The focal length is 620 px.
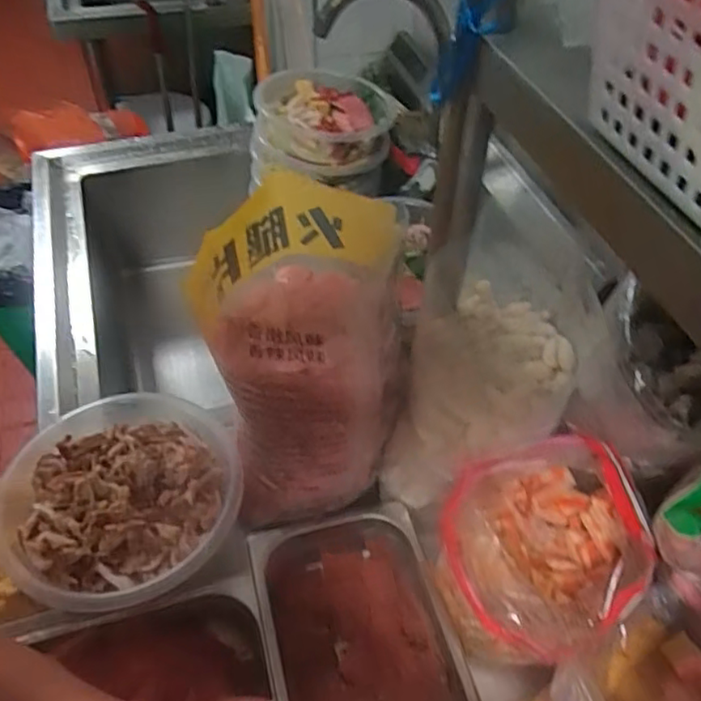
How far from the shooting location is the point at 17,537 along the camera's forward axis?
566 mm

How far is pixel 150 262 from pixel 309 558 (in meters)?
0.811

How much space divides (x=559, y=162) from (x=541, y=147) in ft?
0.102

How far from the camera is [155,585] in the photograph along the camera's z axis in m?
0.531

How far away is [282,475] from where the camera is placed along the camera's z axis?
59.5 cm

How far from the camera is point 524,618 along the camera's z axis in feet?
1.559

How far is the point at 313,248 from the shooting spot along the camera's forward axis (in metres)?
0.631

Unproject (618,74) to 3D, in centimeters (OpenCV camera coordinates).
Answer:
(12.4, -12.8, 28.5)

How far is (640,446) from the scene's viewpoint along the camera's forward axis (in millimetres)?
531

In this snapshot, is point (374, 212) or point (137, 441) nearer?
point (374, 212)

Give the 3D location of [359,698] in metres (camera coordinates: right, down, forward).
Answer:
(0.009, 0.328, 0.578)

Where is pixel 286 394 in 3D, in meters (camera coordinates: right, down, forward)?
(-0.053, 0.037, 0.515)

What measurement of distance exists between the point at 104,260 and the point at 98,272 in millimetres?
29

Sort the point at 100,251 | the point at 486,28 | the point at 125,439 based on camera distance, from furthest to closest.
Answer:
the point at 100,251 → the point at 125,439 → the point at 486,28

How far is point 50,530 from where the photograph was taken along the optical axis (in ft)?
1.905

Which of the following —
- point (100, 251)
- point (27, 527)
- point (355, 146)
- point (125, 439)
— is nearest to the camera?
point (27, 527)

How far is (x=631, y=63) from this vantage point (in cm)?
27.2

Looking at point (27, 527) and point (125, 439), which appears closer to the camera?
point (27, 527)

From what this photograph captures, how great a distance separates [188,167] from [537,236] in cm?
74.8

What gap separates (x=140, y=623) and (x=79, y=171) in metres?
0.795

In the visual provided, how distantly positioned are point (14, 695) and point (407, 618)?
14.82 inches

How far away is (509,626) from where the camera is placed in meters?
0.494
